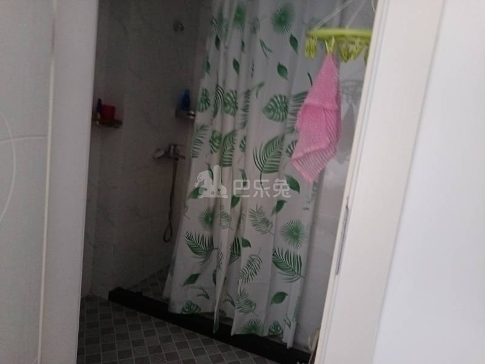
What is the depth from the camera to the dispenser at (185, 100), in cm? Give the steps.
Opposite edges: (186, 88), (185, 111)
Actual size across the line of sight ~ 17.2 cm
Size in pixels = sqrt((186 - 185)**2 + (111 - 88)**2) = 23 px
Focal length ~ 340 px
Distance = focal length * actual size / size in pixels = 340 * 17.2 / 23 = 254.3 cm
